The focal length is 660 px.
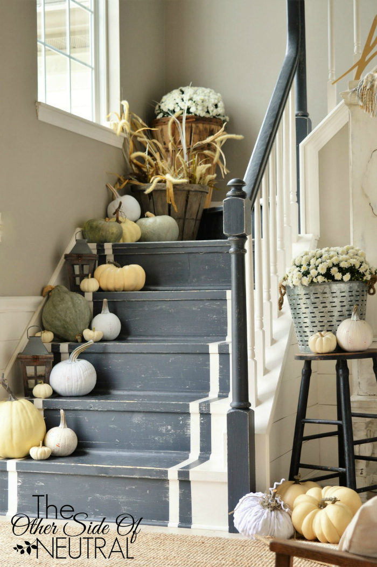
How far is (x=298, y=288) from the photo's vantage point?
2.62 m

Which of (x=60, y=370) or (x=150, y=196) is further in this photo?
(x=150, y=196)

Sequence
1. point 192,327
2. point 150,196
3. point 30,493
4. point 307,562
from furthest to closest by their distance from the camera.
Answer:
point 150,196 > point 192,327 > point 30,493 > point 307,562

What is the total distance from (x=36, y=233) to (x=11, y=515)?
137cm

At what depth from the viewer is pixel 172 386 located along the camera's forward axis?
2.85 metres

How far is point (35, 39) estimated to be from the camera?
3379mm

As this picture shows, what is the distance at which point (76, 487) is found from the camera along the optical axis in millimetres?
2496

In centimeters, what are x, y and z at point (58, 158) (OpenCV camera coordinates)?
(-69, -67, 353)

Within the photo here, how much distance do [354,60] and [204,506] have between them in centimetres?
234

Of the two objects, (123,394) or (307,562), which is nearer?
(307,562)

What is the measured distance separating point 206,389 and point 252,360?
1.12ft

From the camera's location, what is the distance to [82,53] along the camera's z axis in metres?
4.12

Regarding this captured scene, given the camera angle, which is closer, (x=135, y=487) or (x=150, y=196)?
(x=135, y=487)

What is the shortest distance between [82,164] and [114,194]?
12.0 inches

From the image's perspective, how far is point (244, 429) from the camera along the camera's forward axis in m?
2.34

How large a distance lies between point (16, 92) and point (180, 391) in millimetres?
1657

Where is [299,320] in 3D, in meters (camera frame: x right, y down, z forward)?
(0.44, 0.15, 2.64)

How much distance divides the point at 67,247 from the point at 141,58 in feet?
5.48

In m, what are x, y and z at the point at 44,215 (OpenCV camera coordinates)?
(-0.73, -0.35, 3.39)

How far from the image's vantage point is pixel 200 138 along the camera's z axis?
438cm

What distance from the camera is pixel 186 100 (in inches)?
171

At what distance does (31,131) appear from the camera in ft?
10.9

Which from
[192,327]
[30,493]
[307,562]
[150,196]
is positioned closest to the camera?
[307,562]
